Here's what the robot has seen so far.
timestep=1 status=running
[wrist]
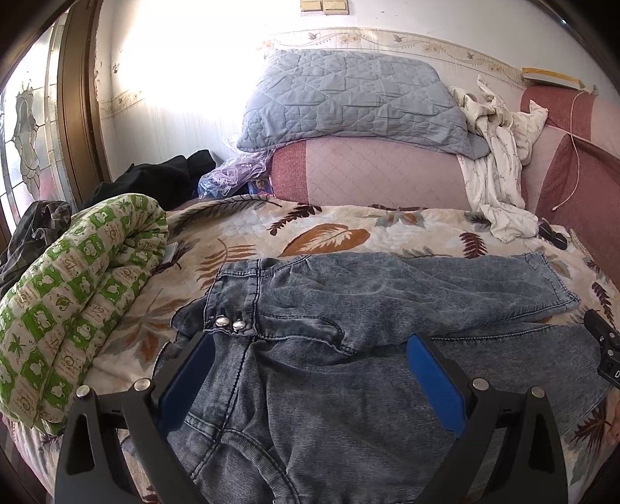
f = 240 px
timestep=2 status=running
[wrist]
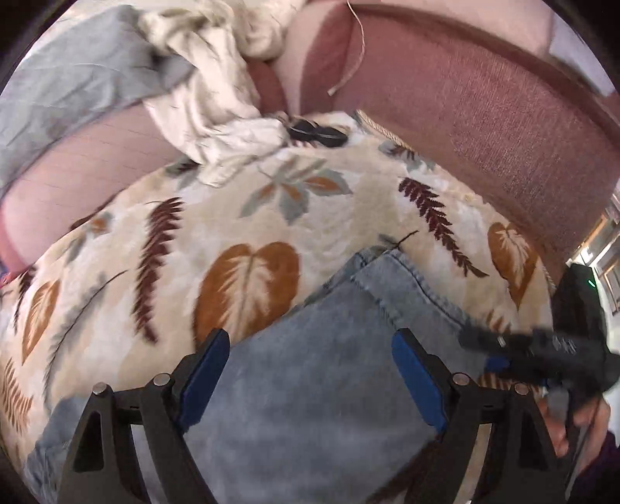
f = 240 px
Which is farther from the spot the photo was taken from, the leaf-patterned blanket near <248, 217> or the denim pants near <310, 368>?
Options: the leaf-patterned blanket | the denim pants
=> the leaf-patterned blanket
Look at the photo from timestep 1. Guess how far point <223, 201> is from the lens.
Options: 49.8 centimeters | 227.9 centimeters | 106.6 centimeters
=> 49.8 centimeters
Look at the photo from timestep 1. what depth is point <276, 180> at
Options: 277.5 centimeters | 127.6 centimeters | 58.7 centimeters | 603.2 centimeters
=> 58.7 centimeters
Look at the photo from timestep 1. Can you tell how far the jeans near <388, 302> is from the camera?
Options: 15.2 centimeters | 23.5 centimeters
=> 23.5 centimeters
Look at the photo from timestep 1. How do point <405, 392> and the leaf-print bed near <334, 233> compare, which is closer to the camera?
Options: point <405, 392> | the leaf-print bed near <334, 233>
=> point <405, 392>
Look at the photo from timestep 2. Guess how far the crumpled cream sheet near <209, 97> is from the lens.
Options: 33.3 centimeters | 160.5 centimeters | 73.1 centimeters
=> 33.3 centimeters
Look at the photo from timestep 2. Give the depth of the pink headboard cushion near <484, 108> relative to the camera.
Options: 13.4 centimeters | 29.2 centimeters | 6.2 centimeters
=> 29.2 centimeters
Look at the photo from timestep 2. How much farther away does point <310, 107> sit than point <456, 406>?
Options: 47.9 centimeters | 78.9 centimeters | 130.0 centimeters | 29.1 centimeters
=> 47.9 centimeters
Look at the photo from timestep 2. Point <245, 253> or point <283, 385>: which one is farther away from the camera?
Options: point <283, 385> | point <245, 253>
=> point <245, 253>
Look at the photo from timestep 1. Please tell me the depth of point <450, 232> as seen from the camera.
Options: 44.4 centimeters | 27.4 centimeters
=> 44.4 centimeters
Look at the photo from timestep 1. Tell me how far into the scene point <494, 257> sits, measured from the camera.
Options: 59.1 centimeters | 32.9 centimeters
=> 32.9 centimeters
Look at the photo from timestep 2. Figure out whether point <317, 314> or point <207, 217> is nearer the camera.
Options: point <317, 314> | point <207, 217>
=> point <317, 314>
